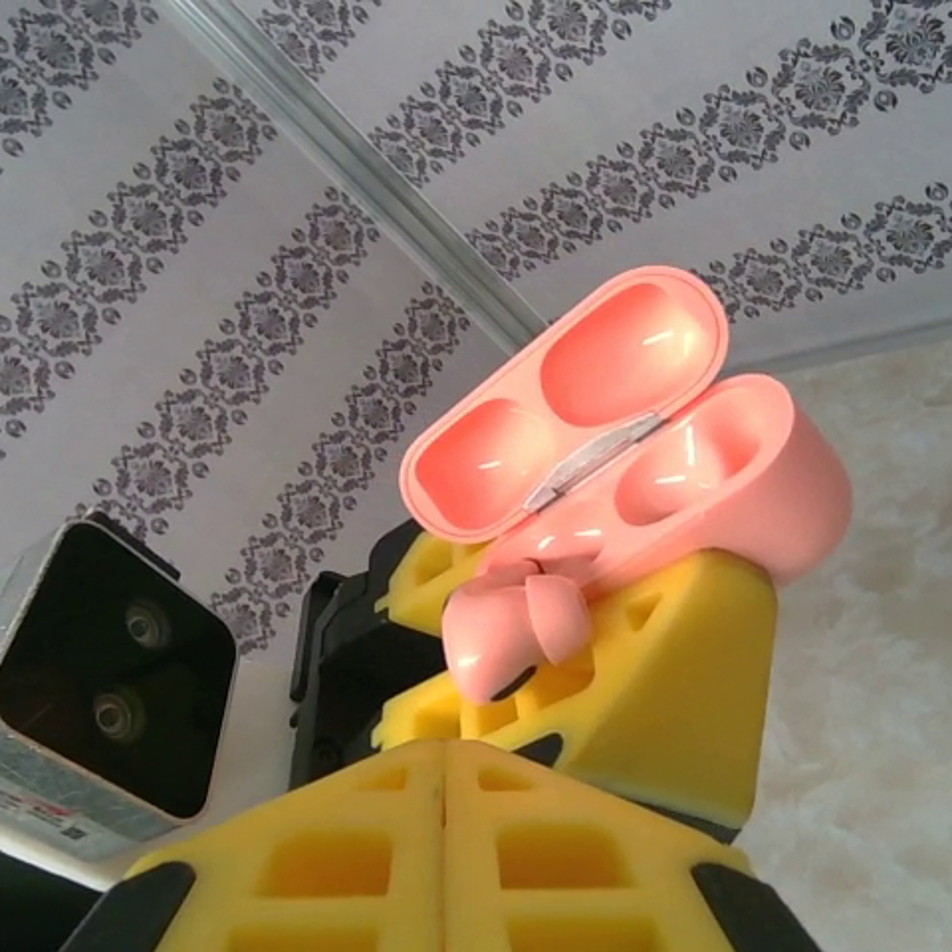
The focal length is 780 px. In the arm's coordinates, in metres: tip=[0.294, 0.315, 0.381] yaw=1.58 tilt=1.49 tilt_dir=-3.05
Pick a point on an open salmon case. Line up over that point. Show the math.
Open salmon case: pixel (742, 488)
Where the gripper would land: right of the picture
Gap right in the picture ~ 0.044 m (measured in the arm's xy plane; from this camera angle, the point appears left of the landing spot)
Gap up in the picture ~ 0.029 m
Picture right, in the arm's axes = (cos(yaw), sin(yaw)) = (cos(1.58), sin(1.58)) = (-0.009, 1.000)
Picture up, in the arm's axes = (-sin(yaw), cos(yaw)) = (-1.000, -0.009)
Move = gap right * picture right + gap up * picture up = 0.044 * (-0.009, 1.000) + 0.029 * (-1.000, -0.009) = (-0.029, 0.044) m
Target = tip + move = (0.294, 0.315) + (-0.029, 0.044) = (0.265, 0.359) m
Length of the move = sqrt((-0.029)**2 + 0.044**2) = 0.053 m
Lined up before the move (within 0.02 m)? 0.053 >= 0.02, so no
